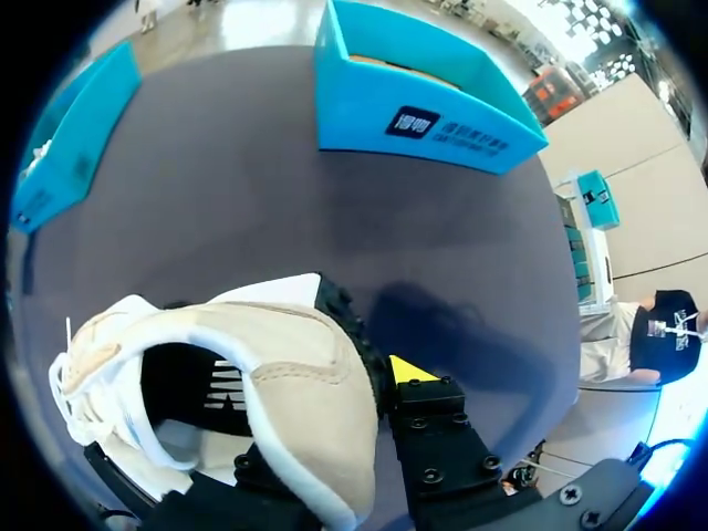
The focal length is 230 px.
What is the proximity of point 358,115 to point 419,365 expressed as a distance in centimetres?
30.7

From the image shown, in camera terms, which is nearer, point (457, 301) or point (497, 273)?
point (457, 301)

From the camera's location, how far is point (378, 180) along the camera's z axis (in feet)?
0.967

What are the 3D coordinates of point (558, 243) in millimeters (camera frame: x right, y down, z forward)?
(492, -73, 458)

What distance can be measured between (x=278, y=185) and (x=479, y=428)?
464 mm

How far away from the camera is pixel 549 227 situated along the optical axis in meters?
0.450

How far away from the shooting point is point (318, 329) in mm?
83

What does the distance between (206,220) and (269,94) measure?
228 millimetres

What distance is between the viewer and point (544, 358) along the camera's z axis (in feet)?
1.220

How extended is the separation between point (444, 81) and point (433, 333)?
568mm

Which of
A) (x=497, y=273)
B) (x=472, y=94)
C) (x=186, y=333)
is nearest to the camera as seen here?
(x=186, y=333)

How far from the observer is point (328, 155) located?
0.907ft

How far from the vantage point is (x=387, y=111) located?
0.712 ft

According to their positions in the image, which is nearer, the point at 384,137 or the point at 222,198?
the point at 222,198

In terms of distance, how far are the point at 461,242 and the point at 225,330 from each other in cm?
32.4

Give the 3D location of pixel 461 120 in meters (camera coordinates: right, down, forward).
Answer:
(0.118, -0.195, 0.236)

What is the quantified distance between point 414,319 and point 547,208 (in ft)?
1.655

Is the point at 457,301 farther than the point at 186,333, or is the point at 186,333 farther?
the point at 457,301

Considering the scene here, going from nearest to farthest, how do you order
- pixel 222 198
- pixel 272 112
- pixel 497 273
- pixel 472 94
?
pixel 222 198, pixel 272 112, pixel 497 273, pixel 472 94

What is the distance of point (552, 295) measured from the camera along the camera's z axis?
0.409 m

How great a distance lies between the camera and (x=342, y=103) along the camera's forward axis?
7.71 inches

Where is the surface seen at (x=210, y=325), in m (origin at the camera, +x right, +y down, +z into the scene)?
(-0.057, 0.019, 0.068)

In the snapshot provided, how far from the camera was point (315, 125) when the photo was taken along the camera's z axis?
0.913 feet
